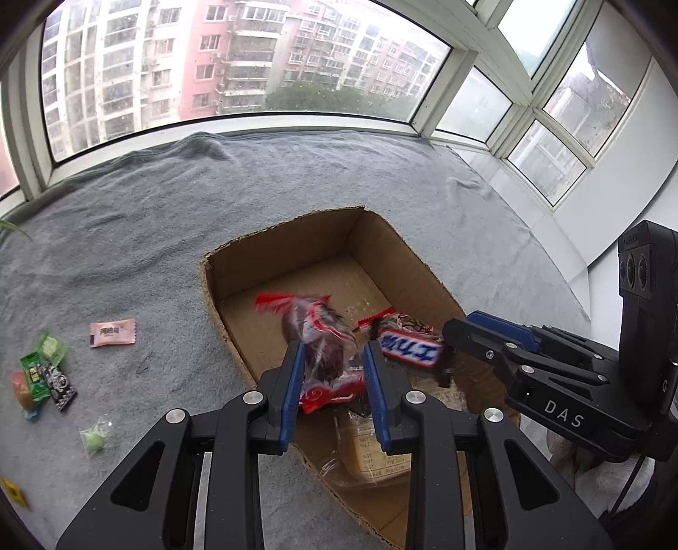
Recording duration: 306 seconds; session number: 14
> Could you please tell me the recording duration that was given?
306 seconds
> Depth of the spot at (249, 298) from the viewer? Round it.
22 cm
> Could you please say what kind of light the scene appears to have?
The scene is lit by daylight coming in through the large windows.
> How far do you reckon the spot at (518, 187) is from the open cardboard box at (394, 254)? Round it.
121 cm
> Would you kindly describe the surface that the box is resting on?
The box is resting on a rumpled grey cloth.
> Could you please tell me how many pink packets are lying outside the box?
One pink packet
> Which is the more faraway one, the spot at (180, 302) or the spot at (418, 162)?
The spot at (418, 162)
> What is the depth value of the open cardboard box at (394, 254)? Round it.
25 cm
